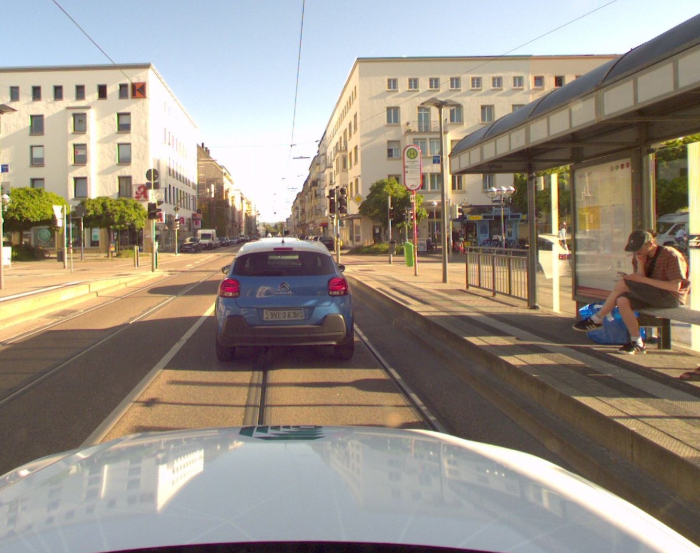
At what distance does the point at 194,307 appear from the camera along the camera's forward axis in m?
10.5

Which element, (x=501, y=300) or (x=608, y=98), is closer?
(x=608, y=98)

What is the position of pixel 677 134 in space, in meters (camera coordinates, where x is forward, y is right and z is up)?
(5.76, 3.34, 1.48)

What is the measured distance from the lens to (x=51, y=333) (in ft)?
25.6

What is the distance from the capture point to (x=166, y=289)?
47.3ft

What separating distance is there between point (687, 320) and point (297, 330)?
3675 millimetres

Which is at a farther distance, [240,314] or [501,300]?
[501,300]

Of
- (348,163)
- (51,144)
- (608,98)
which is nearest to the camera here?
(608,98)

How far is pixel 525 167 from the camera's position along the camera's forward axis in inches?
347

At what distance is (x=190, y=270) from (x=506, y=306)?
56.4 feet

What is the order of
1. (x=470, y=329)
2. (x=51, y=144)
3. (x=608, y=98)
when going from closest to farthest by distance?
(x=608, y=98) < (x=470, y=329) < (x=51, y=144)

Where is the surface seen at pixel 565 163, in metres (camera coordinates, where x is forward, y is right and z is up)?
(7.93, 3.08, 1.66)

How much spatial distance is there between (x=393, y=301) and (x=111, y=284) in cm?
925

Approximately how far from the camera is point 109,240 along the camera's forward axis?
149ft

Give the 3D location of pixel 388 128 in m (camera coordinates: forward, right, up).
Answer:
(48.29, 3.34, 13.89)

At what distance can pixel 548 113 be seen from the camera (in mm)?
5538

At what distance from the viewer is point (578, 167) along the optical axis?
7350 mm

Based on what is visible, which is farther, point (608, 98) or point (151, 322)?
point (151, 322)

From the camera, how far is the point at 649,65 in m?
4.10

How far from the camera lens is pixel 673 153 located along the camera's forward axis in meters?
40.8

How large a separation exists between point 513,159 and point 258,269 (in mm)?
5054

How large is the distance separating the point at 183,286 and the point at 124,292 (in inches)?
78.3

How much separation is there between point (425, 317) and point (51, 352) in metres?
5.23
